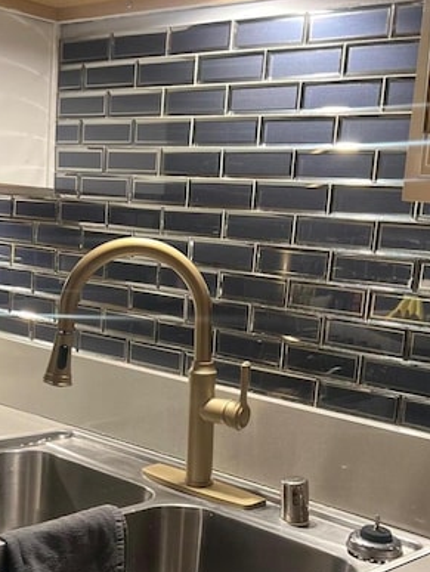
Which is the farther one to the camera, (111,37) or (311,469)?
(111,37)

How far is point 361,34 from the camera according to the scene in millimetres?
1527

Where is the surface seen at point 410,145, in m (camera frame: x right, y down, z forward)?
(0.21, -0.15, 1.10)

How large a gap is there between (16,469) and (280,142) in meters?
0.74

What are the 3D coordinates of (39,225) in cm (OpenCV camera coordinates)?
(-37, -12, 208)

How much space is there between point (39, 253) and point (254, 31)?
68 cm

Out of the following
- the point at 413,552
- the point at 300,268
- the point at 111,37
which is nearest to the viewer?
the point at 413,552

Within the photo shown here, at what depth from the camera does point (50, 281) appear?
6.71ft

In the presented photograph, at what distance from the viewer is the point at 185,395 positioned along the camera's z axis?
1.72 m

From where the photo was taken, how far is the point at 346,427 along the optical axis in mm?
1487

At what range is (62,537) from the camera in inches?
54.0

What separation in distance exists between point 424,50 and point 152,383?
88cm

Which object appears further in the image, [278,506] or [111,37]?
[111,37]

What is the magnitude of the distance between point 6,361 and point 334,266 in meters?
0.85

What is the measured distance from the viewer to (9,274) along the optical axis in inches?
84.3

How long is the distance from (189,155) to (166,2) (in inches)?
10.3

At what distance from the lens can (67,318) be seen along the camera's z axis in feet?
5.01

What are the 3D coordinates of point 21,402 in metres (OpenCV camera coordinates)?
(-0.41, 0.25, 2.05)

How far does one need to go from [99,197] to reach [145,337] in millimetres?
299

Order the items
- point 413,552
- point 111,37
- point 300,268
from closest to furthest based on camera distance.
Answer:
point 413,552 → point 300,268 → point 111,37

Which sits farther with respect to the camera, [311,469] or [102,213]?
[102,213]

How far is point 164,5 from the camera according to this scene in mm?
1783

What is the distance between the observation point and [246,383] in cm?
152
